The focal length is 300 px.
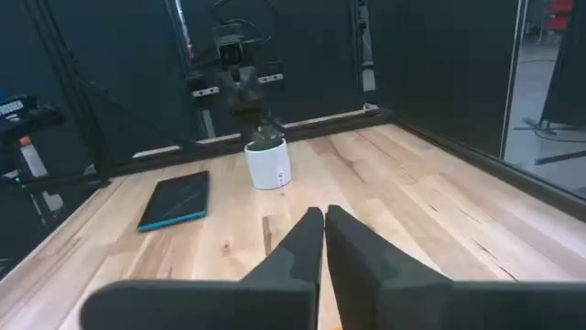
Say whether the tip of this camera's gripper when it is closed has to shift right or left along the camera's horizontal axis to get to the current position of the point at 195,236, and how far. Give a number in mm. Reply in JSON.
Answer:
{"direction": "left", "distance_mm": 156}

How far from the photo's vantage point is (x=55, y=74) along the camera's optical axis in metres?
0.635

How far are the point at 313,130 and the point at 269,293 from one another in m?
0.742

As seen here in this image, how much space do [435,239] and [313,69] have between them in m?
0.695

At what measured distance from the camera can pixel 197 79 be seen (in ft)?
1.741

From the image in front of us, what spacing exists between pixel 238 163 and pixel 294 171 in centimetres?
15.9

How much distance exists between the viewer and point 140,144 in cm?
80.6

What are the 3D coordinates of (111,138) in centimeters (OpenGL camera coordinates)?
(-46.7, 7.3, -75.2)

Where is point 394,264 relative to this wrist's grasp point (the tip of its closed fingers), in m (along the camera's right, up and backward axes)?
(0.011, -0.002, 0.045)

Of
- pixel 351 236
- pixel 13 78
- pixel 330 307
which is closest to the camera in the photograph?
pixel 351 236

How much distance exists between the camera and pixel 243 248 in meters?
0.388

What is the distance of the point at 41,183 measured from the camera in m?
0.715

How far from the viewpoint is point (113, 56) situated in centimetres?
74.9

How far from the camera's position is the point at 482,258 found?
30.6 cm

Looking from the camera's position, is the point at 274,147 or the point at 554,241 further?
the point at 274,147

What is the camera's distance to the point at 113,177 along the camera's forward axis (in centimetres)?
73.0

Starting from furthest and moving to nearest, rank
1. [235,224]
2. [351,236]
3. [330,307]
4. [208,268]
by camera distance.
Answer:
[235,224] → [208,268] → [330,307] → [351,236]

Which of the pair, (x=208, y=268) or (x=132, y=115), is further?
(x=132, y=115)

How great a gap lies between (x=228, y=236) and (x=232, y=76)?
0.873 feet

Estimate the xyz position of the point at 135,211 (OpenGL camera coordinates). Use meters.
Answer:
(-0.290, -0.080, -0.538)

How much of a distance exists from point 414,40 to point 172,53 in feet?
1.986

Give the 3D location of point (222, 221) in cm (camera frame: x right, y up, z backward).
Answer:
(-11.2, -8.3, -45.9)

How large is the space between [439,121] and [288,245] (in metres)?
0.684

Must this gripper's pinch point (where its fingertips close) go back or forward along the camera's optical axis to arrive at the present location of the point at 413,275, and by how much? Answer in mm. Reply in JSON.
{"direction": "back", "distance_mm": 50}

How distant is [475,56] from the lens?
0.546 metres

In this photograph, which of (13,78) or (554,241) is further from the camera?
(13,78)

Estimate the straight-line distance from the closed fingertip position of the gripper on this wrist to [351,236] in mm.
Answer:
31
